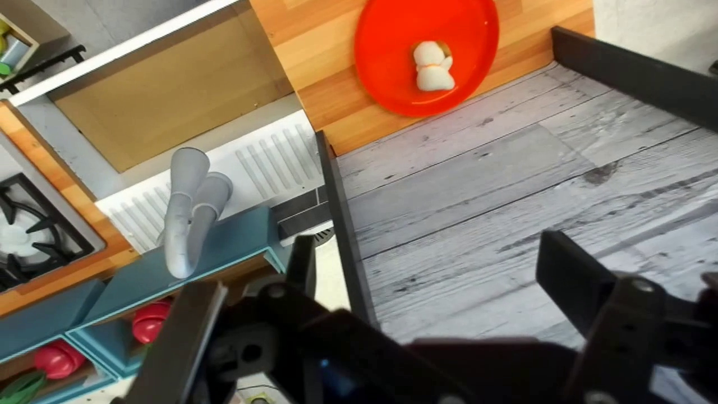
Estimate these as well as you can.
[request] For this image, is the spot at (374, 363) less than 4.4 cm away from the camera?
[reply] no
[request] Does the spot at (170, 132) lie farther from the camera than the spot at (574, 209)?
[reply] yes
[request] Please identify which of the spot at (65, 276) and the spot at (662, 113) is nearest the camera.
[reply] spot at (662, 113)
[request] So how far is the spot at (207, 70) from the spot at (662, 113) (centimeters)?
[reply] 54.4
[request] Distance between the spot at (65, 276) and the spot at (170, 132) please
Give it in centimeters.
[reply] 26.3
